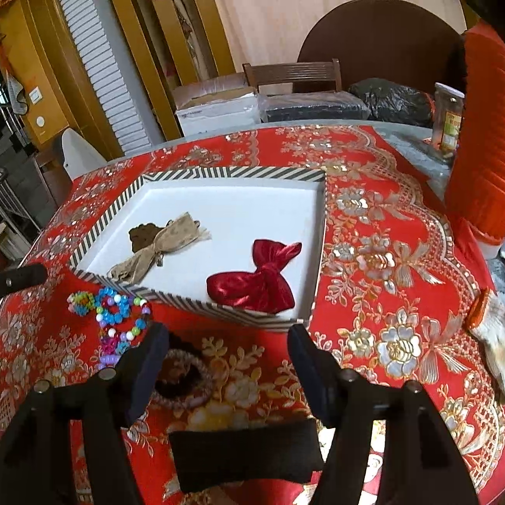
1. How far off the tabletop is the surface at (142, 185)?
2.0 cm
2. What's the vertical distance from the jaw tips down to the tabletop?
8.1 cm
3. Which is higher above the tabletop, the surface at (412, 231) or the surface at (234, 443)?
the surface at (234, 443)
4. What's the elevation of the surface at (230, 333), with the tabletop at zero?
0.0 cm
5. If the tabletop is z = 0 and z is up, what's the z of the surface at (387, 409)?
11.6 cm
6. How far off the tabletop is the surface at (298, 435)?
2.5 cm
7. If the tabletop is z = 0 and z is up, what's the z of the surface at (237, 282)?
2.2 cm
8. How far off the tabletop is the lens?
20.1 cm
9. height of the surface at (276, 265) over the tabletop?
2.1 cm
